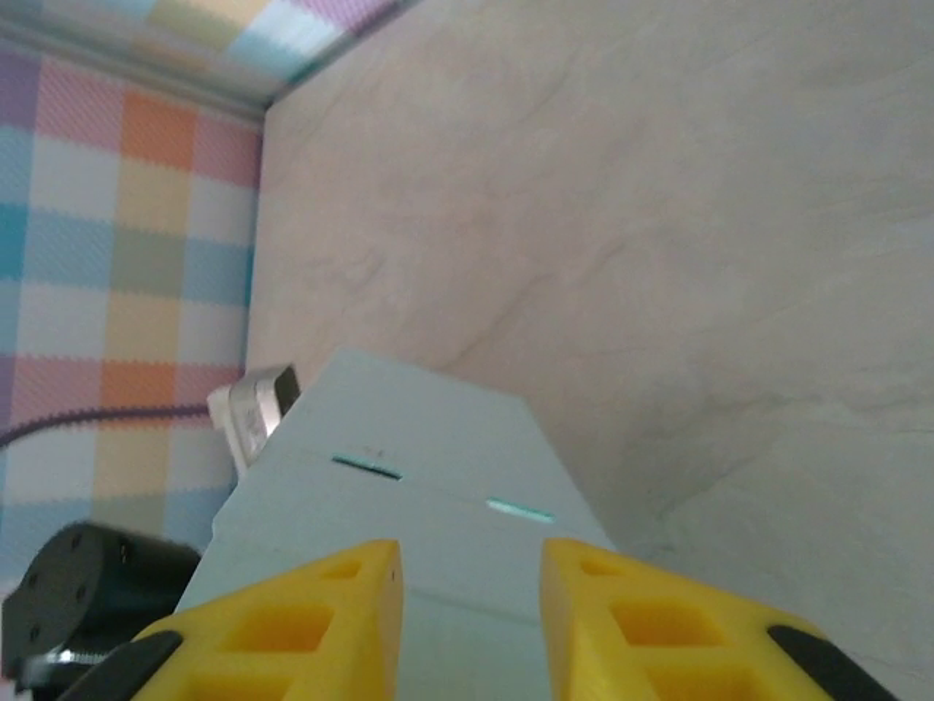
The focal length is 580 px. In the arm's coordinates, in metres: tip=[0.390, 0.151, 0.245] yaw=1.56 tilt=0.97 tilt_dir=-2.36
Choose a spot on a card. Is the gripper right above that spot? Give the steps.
Card: at (423, 438)
Spot straight below the gripper: (849, 487)
Gap right in the image ≈ -0.100 m
Gap up in the image ≈ 0.023 m
Image right, in the arm's axes = (cos(yaw), sin(yaw)) = (cos(1.56), sin(1.56)) = (0.011, 1.000)
Image up, in the arm's axes = (-sin(yaw), cos(yaw)) = (-1.000, 0.011)
Move = gap right × image right + gap up × image up = -0.100 × (0.011, 1.000) + 0.023 × (-1.000, 0.011) = (-0.024, -0.100) m
Goal = tip + move = (0.390, 0.151) + (-0.024, -0.100) = (0.366, 0.051) m
Length of the move = √((-0.024)² + (-0.100)²) = 0.103 m
Lined up (within 0.02 m)? 0.103 ≥ 0.02, so no
